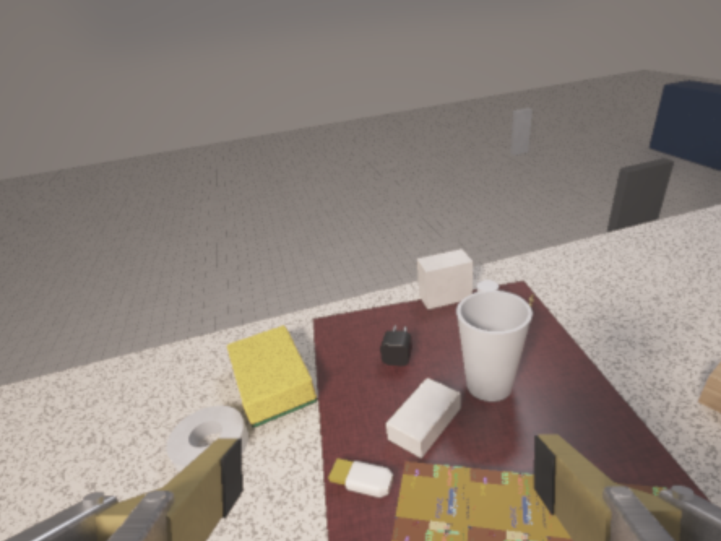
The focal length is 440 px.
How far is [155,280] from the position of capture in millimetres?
2246

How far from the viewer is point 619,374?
1.443 ft

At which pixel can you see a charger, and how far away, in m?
[397, 348], 0.481 m

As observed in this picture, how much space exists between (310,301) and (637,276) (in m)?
1.450

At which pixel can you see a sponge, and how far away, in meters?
(270, 376), 0.459 meters

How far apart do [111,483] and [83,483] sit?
0.092 feet

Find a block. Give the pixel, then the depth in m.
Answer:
(423, 416), 0.397 m

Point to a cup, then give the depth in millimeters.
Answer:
[492, 348], 387 millimeters

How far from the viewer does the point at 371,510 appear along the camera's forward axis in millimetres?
350

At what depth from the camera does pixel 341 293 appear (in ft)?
6.325

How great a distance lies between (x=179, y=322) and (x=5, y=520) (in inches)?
61.52

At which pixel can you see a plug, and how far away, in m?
[362, 478], 0.362 m

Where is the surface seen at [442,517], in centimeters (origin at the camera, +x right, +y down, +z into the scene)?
(6.5, 19.4, 32.7)

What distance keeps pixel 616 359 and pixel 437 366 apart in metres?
0.194

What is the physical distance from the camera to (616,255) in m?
0.636

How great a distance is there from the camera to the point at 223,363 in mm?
543

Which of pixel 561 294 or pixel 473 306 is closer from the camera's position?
pixel 473 306

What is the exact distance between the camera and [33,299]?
2229 mm

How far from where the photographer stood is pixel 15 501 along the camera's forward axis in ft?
1.349

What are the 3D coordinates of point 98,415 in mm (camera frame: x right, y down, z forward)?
(-287, 161, 494)
